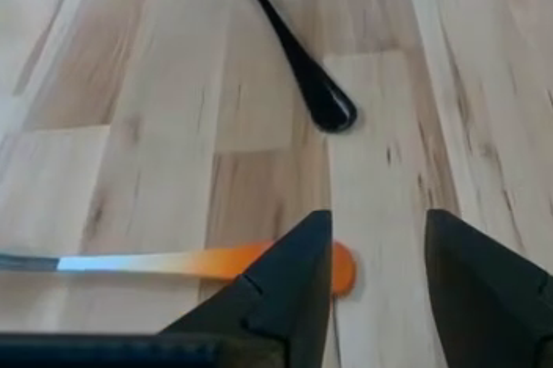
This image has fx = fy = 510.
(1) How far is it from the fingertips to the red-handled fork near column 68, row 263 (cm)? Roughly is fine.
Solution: 12 cm.
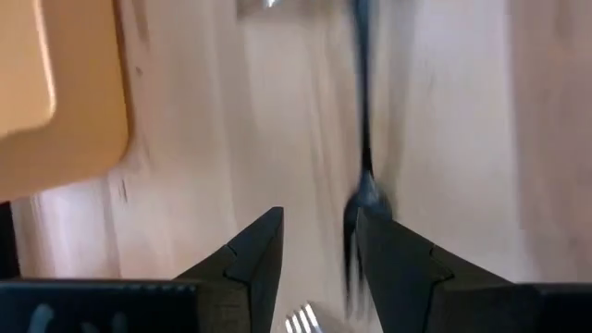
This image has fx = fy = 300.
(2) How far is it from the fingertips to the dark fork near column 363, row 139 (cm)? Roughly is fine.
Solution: 5 cm.
